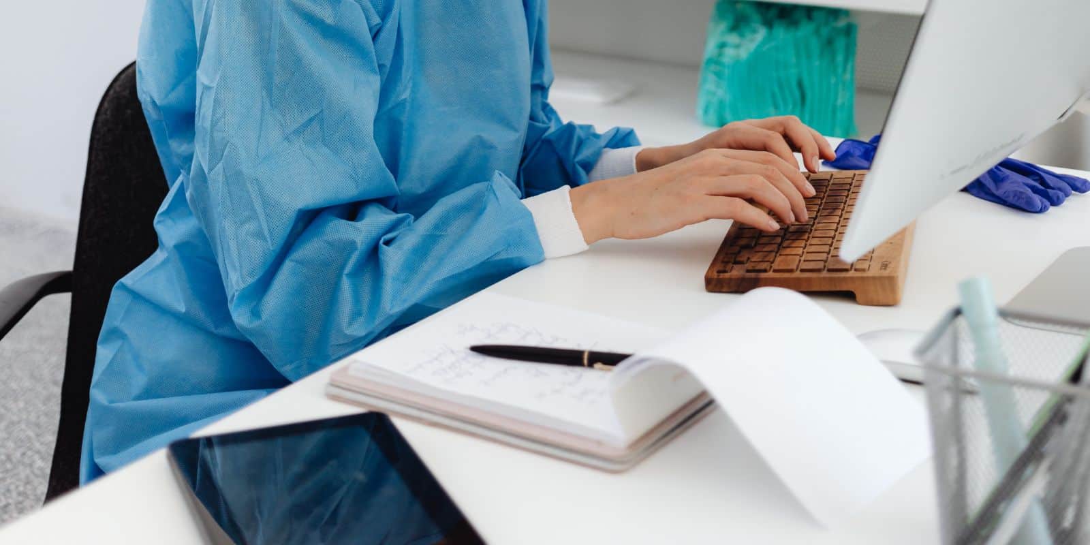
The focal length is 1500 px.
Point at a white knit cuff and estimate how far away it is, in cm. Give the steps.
Position in the image: (556, 223)
Opposite edges: (544, 193), (568, 254)
Size in the image = sqrt((568 - 544)^2 + (254 - 193)^2) = 66 px
Physical size ≈ 4.2 cm
Depth = focal length * physical size / size in the image = 1500 * 4.2 / 66 = 95.5 cm
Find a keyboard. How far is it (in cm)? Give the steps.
Position in the image: (813, 251)
Opposite edges: (713, 259), (911, 242)
Size in the image = sqrt((911 - 713)^2 + (259 - 242)^2) = 199 px
Physical size ≈ 12.2 cm
Depth = focal length * physical size / size in the image = 1500 * 12.2 / 199 = 92.0 cm
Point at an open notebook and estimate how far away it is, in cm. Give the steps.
Position in the image: (659, 388)
Opposite edges: (336, 370), (924, 414)
Size in the image = sqrt((924 - 336)^2 + (414 - 370)^2) = 590 px
Physical size ≈ 28.0 cm
Depth = focal length * physical size / size in the image = 1500 * 28.0 / 590 = 71.2 cm
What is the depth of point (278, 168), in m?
0.91
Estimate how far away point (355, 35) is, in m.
0.94
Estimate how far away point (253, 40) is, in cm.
90.2
